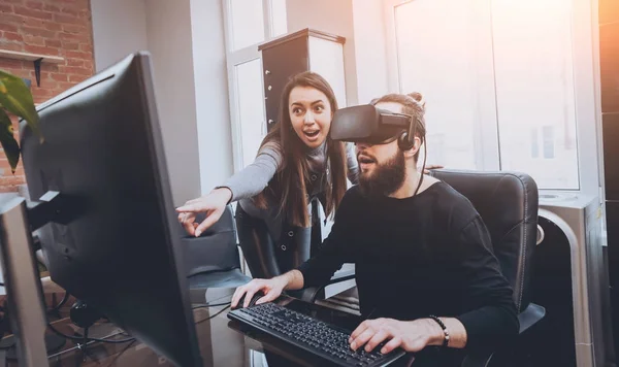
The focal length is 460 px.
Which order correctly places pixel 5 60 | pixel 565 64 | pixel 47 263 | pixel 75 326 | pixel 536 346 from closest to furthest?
pixel 47 263 → pixel 75 326 → pixel 536 346 → pixel 565 64 → pixel 5 60

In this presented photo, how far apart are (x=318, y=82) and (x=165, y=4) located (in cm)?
237

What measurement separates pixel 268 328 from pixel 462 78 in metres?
1.52

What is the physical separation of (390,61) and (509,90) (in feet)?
1.97

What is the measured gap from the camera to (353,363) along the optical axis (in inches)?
35.0

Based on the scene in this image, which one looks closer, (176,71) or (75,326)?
(75,326)

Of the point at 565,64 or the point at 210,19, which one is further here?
the point at 210,19

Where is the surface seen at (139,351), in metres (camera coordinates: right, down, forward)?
(-0.41, 0.40, 1.10)

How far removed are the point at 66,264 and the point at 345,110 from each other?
3.22ft

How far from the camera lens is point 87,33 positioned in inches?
149

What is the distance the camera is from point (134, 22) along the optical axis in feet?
13.0

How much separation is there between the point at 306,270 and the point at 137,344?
2.00 feet

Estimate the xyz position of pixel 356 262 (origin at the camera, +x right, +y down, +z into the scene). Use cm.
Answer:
(16, 27, 157)

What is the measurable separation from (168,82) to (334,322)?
3083mm

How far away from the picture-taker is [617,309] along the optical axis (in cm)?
147

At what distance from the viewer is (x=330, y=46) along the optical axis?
2273 mm

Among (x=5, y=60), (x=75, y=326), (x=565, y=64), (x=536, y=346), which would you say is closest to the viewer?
(x=75, y=326)

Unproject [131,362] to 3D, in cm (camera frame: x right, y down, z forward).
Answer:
(-40, 41, 104)

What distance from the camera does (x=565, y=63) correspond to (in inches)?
72.8

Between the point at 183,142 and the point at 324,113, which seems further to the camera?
the point at 183,142

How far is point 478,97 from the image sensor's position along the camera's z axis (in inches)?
80.6

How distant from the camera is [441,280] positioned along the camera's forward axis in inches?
52.5

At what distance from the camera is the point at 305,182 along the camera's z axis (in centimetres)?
201
